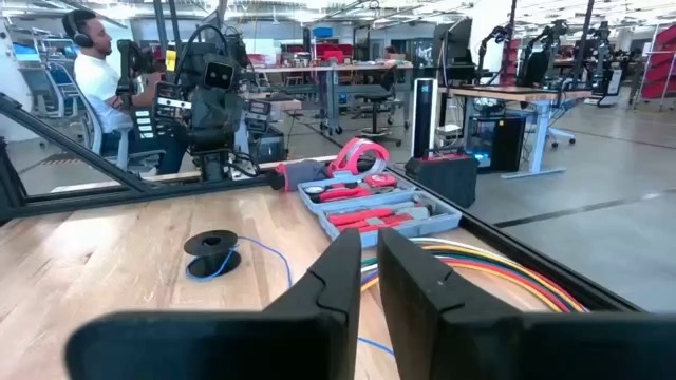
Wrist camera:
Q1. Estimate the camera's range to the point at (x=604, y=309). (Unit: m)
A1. Maybe 0.339 meters.

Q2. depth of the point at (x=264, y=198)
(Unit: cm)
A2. It's 66.4 centimeters away.

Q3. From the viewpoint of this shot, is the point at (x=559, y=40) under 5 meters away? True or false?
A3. True

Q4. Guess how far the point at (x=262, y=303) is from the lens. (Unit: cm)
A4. About 37.4 centimeters from the camera.

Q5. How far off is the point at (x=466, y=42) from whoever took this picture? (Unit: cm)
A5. That's 360.1 centimeters.

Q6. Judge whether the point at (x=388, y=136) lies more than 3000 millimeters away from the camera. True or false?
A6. True

